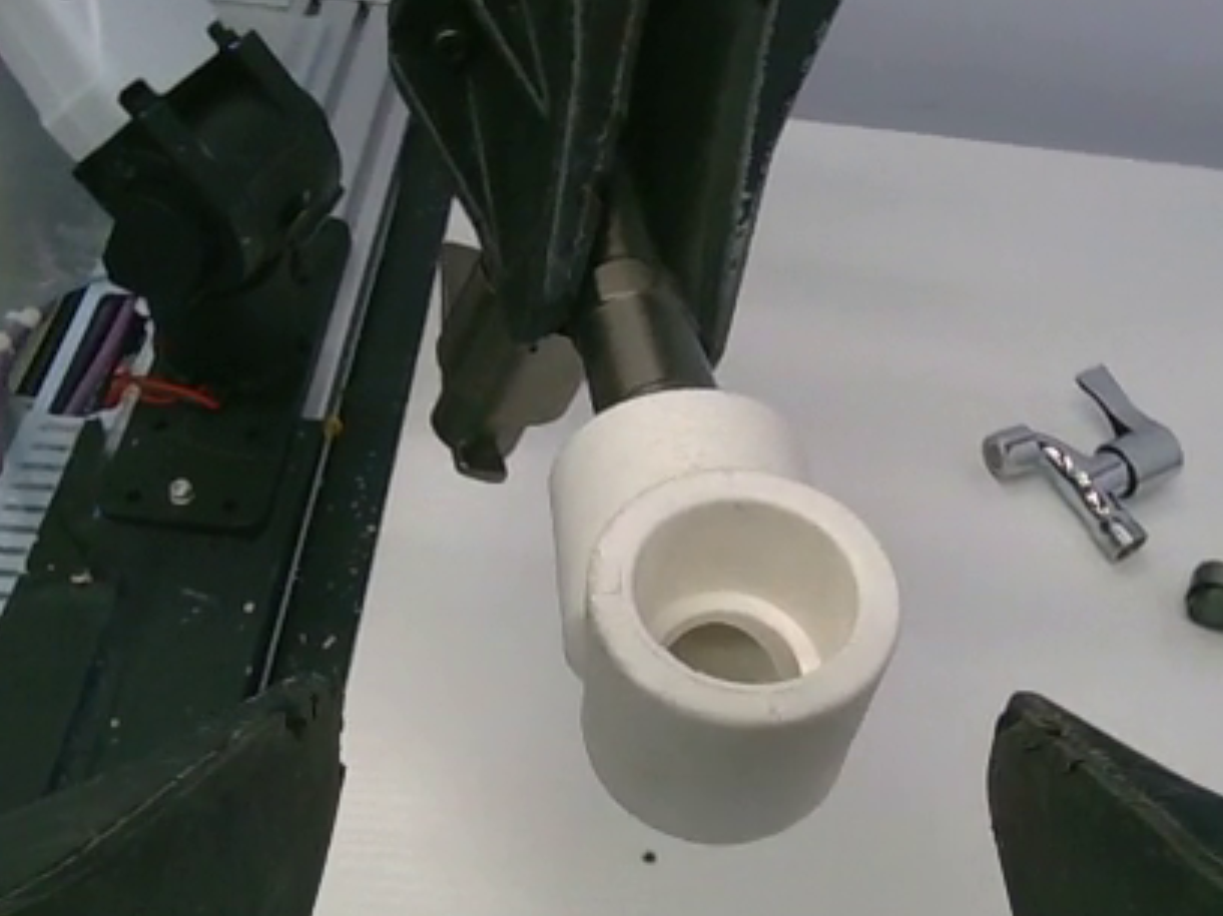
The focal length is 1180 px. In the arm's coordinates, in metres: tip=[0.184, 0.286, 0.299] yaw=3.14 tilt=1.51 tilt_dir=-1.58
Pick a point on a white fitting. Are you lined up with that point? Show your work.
White fitting: at (725, 593)
Spot straight below the gripper: (658, 711)
Gap right in the image ≈ 0.005 m
Gap up in the image ≈ 0.006 m
Image right, in the arm's axes = (cos(yaw), sin(yaw)) = (cos(3.14), sin(3.14)) = (-1.000, 0.002)
Image up, in the arm's axes = (-sin(yaw), cos(yaw)) = (-0.002, -1.000)
Move = gap right × image right + gap up × image up = 0.005 × (-1.000, 0.002) + 0.006 × (-0.002, -1.000) = (-0.005, -0.006) m
Target = tip + move = (0.184, 0.286) + (-0.005, -0.006) = (0.179, 0.280) m
Length of the move = √((-0.005)² + (-0.006)²) = 0.008 m
Lined up (within 0.02 m)? 0.008 < 0.02, so yes
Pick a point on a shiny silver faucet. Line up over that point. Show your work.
Shiny silver faucet: at (1092, 482)
Spot straight below the gripper: (658, 711)
Gap right in the image ≈ 0.227 m
Gap up in the image ≈ 0.278 m
Image right, in the arm's axes = (cos(yaw), sin(yaw)) = (cos(3.14), sin(3.14)) = (-1.000, 0.002)
Image up, in the arm's axes = (-sin(yaw), cos(yaw)) = (-0.002, -1.000)
Move = gap right × image right + gap up × image up = 0.227 × (-1.000, 0.002) + 0.278 × (-0.002, -1.000) = (-0.228, -0.278) m
Target = tip + move = (0.184, 0.286) + (-0.228, -0.278) = (-0.044, 0.008) m
Length of the move = √((-0.228)² + (-0.278)²) = 0.360 m
Lined up already (within 0.02 m)? 0.360 ≥ 0.02, so no
